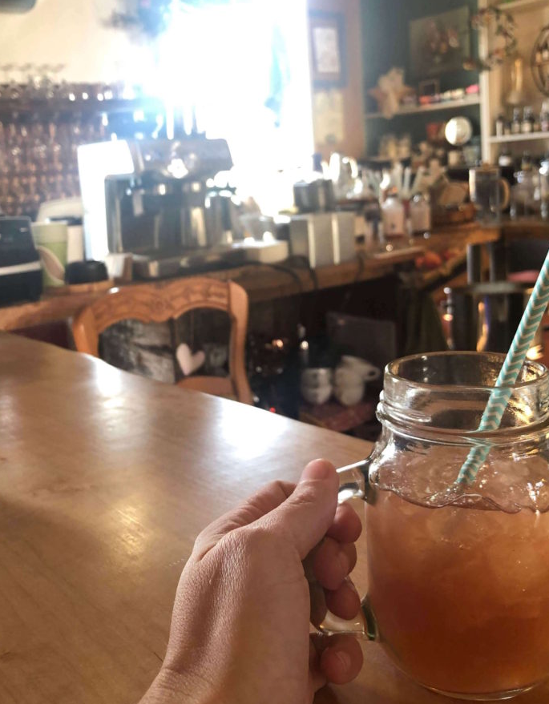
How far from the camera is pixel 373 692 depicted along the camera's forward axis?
45 cm

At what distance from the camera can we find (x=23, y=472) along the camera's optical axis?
81 cm

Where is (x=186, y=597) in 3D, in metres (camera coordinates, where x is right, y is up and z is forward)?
(-0.05, -0.13, 0.42)

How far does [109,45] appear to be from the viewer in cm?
433

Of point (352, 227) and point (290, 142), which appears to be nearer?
point (352, 227)

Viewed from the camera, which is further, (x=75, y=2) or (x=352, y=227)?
(x=75, y=2)

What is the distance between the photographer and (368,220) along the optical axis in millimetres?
3100

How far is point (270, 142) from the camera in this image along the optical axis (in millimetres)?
5371

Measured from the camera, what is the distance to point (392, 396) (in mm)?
469

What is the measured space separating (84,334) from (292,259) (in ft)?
4.15

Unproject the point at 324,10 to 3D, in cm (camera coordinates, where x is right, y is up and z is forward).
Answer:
(35, 239, 545)

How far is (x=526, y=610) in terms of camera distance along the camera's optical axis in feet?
1.40

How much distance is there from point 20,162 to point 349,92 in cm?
262

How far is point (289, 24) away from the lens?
5358mm

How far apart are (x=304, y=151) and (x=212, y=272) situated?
10.6ft

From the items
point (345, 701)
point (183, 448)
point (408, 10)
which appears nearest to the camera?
point (345, 701)

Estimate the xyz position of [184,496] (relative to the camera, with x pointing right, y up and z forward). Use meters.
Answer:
(-0.08, -0.13, 0.71)

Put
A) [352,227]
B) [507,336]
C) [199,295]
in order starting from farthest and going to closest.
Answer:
[352,227] → [507,336] → [199,295]

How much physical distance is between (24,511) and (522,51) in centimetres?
507

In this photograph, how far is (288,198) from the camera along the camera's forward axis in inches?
121

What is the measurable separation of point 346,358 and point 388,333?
0.64ft

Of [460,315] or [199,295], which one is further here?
[460,315]

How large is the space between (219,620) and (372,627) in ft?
0.36
